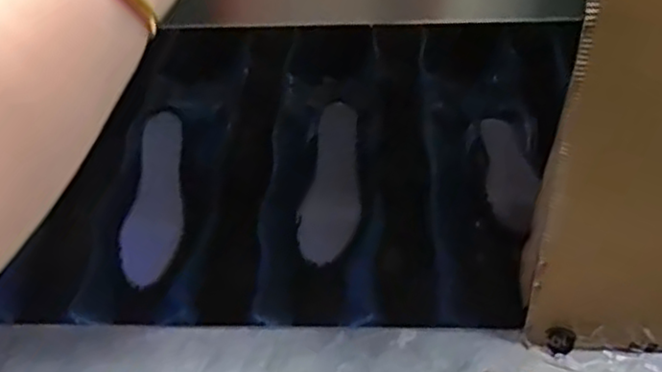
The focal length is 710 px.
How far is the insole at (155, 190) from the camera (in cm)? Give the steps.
Opposite edges: (177, 115), (138, 287)
Physical size ≈ 20.0 cm
Size in pixels = √((177 − 138)² + (287 − 115)²) = 176 px
Distance from the camera = focal length × physical size ÷ size in pixels = 710 × 20.0 ÷ 176 = 80.7 cm
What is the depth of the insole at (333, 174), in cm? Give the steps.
Opposite edges: (354, 110), (317, 264)
Physical size ≈ 18.1 cm
Size in pixels = √((354 − 317)² + (264 − 110)²) = 158 px
Distance from the camera = focal length × physical size ÷ size in pixels = 710 × 18.1 ÷ 158 = 81.3 cm
